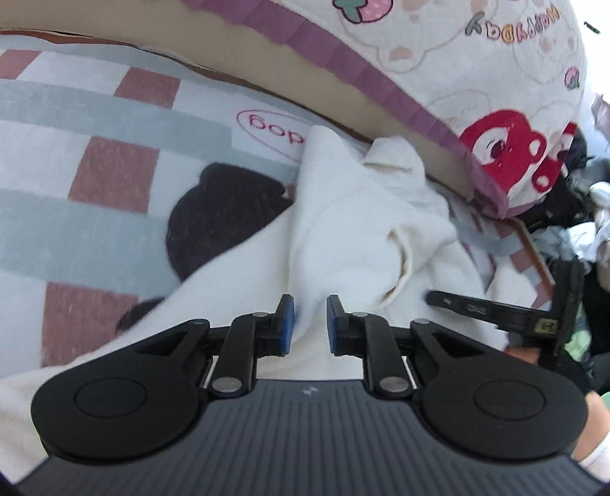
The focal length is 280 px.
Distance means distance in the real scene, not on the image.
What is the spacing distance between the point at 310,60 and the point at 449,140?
33.8 cm

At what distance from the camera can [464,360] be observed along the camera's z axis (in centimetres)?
6.3

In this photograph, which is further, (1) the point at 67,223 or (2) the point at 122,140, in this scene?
(2) the point at 122,140

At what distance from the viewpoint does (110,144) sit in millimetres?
191

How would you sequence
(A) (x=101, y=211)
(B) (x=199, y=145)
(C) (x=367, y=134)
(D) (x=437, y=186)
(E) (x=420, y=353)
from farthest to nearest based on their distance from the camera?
(D) (x=437, y=186) > (C) (x=367, y=134) > (B) (x=199, y=145) > (A) (x=101, y=211) > (E) (x=420, y=353)

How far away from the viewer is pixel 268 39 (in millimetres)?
299

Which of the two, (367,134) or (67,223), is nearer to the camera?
(67,223)

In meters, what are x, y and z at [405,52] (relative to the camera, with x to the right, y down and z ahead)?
(0.139, -0.267, 0.337)

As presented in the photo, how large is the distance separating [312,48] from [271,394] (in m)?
0.39

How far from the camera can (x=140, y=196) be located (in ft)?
0.63

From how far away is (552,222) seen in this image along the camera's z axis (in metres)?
0.67

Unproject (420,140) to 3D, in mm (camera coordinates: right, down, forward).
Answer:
(219, -185, 514)

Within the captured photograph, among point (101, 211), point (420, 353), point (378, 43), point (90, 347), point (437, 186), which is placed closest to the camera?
point (420, 353)

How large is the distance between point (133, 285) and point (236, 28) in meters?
0.31

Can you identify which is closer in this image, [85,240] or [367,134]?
[85,240]

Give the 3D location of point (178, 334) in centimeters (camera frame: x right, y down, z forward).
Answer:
(-4.4, 3.3, 8.1)

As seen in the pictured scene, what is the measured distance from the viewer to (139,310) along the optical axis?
6.11 inches

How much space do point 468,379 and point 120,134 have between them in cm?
28.5

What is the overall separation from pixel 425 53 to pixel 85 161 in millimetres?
448

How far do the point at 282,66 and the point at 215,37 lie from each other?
4.06 inches

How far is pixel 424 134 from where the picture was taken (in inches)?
19.12

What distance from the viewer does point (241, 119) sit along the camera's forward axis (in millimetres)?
313

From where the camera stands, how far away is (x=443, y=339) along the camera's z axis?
80mm
